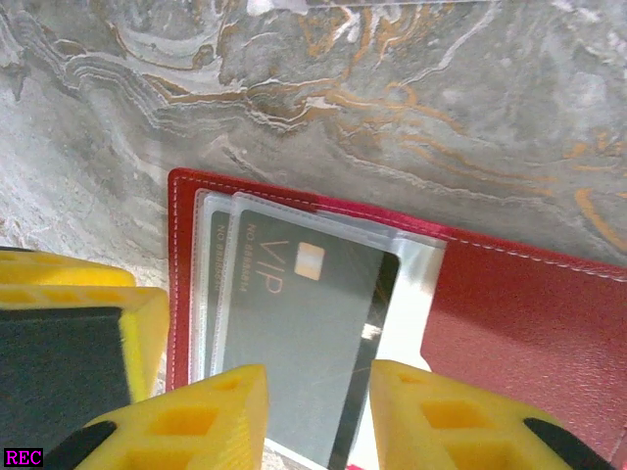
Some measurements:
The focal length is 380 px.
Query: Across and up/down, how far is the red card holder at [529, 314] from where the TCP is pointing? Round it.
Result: I'd say 0.06 metres right and 0.01 metres up.
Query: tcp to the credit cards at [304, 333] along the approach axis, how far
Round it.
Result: It's 0.04 metres.
